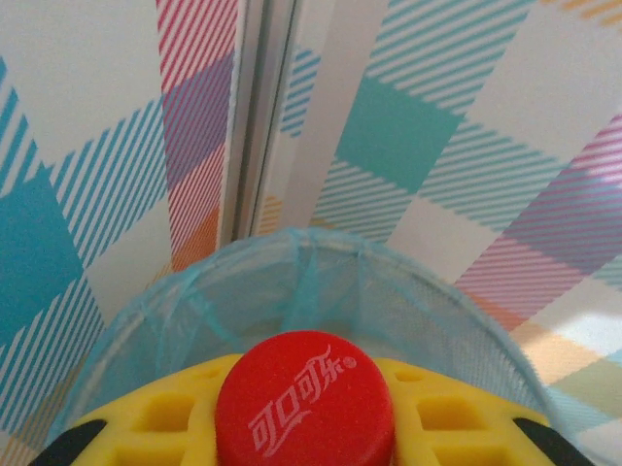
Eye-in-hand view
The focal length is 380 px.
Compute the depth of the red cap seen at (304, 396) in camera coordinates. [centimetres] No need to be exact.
The depth is 6 centimetres.
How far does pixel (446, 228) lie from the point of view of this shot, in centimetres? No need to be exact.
The depth is 38 centimetres.
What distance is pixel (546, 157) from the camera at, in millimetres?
The camera is 296 millimetres from pixel (546, 157).
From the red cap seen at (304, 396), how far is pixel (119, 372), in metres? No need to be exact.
About 0.16 metres apart.
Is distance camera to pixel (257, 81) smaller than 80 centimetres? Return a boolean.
True
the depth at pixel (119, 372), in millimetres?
It's roughly 184 millimetres from the lens.
